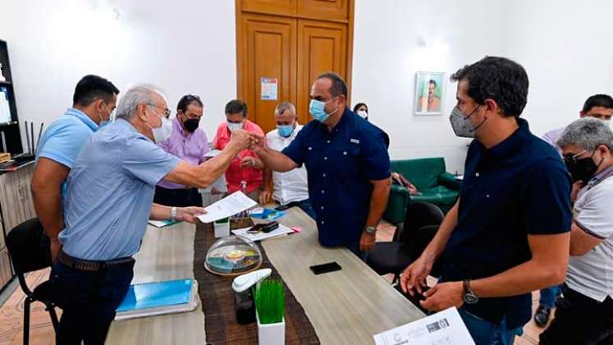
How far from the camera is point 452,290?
114cm

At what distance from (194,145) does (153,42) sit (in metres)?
1.84

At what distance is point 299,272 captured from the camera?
1568 mm

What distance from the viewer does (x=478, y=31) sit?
17.6ft

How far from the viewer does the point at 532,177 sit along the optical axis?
3.43 ft

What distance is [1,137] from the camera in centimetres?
341

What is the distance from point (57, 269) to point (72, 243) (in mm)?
178

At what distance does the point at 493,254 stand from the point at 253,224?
4.43 ft

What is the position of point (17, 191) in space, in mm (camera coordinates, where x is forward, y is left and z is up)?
(3084, 2562, -171)

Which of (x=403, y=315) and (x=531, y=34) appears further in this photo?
(x=531, y=34)

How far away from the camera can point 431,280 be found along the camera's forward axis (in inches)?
127

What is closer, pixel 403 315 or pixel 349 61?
pixel 403 315

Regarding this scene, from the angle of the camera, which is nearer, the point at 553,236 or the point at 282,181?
the point at 553,236

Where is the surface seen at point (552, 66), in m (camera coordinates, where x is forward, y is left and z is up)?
(4.77, -3.37, 1.46)

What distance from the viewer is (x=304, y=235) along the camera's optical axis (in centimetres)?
199

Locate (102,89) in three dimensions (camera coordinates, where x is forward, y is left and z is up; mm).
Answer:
(2082, 1218, 499)

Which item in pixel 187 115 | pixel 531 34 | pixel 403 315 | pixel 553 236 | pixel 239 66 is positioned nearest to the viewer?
pixel 553 236

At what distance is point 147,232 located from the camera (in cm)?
205

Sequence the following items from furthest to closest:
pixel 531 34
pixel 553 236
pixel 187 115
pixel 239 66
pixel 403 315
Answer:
pixel 531 34
pixel 239 66
pixel 187 115
pixel 403 315
pixel 553 236

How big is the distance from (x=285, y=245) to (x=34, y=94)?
3.40 m

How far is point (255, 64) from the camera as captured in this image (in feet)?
14.5

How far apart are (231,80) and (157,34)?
3.06ft

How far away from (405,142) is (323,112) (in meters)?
3.76
